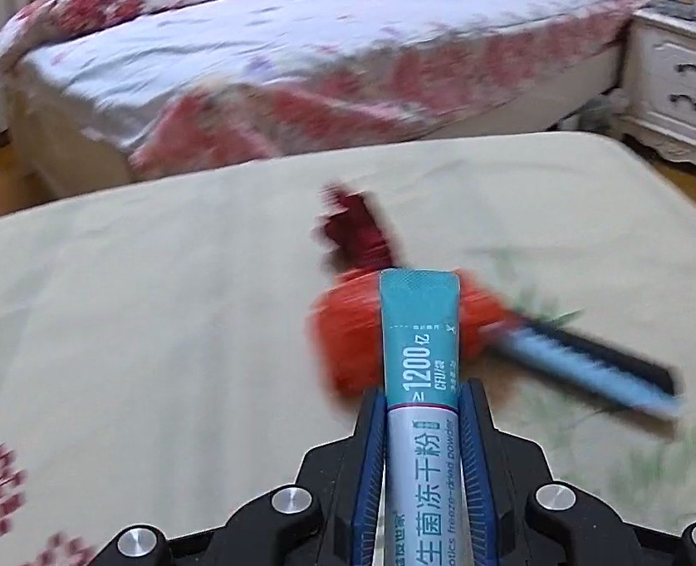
[request] Report the depth value at the spot at <29, 538>.
[reply] Approx. 156 mm.
[request] At which pixel can you see a floral tablecloth, and how far away, in mm?
[reply] <83, 350>, 236 mm
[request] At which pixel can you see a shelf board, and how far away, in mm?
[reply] This image doesn't seem to have a shelf board in it.
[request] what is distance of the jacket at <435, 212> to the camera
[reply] I don't see any jacket in this image.
